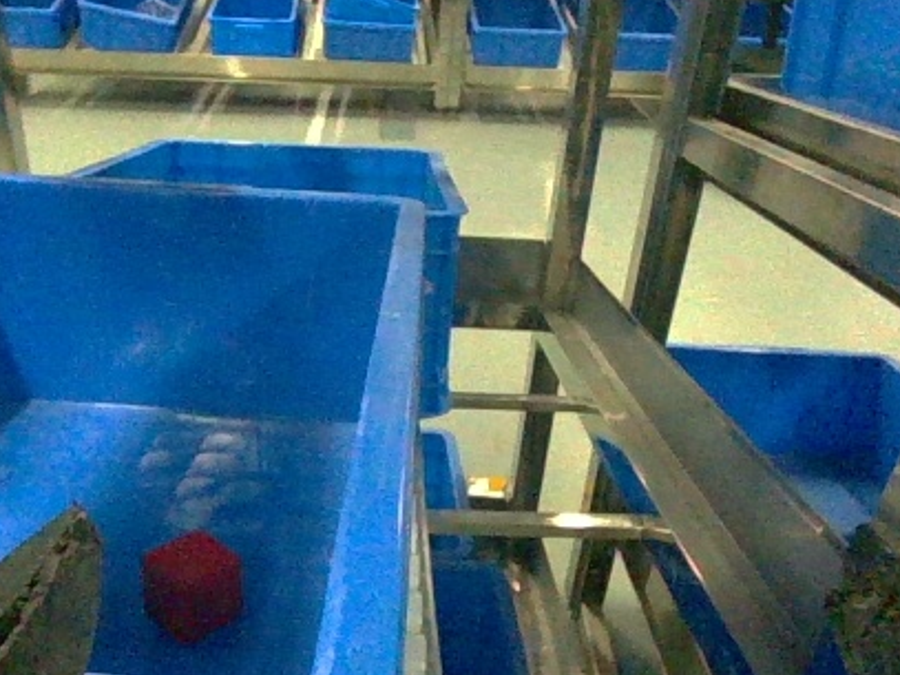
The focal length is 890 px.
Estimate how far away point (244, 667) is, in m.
0.416
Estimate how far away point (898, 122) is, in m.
0.803
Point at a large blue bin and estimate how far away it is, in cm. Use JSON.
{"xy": [151, 392], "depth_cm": 65.3}
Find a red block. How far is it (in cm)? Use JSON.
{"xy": [195, 569], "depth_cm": 42.4}
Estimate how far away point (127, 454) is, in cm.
59.5
